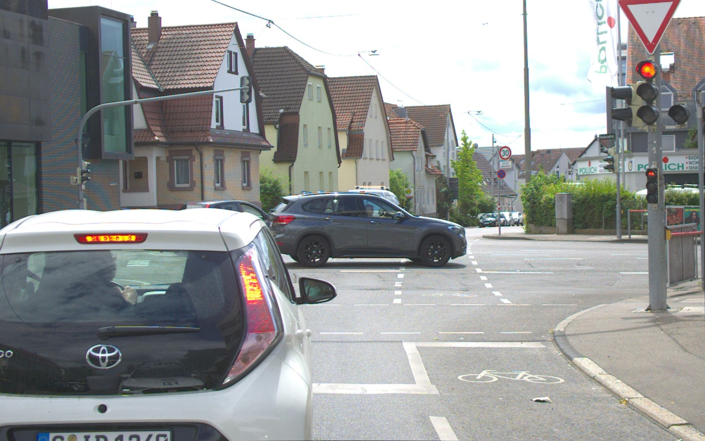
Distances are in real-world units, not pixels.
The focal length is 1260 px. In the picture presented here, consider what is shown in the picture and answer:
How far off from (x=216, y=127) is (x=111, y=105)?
14.7 meters

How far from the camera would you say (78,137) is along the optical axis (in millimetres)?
49782

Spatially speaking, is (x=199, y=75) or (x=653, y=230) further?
(x=199, y=75)

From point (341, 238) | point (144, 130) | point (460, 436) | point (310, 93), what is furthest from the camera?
point (310, 93)

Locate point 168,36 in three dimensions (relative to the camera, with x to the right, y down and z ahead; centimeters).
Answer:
(-949, -932, 6572)

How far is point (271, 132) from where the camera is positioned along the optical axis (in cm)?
6932

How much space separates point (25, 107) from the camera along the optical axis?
1773 inches

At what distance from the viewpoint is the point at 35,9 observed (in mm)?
46013

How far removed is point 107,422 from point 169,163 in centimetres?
5848

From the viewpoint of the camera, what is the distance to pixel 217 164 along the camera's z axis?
2449 inches

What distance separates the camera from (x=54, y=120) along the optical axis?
4678cm

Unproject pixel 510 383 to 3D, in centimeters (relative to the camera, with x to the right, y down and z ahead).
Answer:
(137, 142, 1073)

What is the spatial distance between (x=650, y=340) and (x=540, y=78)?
150ft

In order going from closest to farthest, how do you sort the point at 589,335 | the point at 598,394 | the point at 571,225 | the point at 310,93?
the point at 598,394 → the point at 589,335 → the point at 571,225 → the point at 310,93

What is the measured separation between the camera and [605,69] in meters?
54.0

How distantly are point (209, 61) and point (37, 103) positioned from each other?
738 inches

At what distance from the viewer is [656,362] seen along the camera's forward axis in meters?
11.4

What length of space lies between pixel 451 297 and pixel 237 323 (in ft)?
49.7

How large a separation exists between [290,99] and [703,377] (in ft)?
219

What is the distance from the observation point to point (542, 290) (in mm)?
21956

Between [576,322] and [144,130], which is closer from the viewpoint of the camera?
[576,322]

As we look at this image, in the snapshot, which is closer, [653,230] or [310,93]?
[653,230]

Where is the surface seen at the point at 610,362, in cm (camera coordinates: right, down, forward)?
(239, 134, 1158)
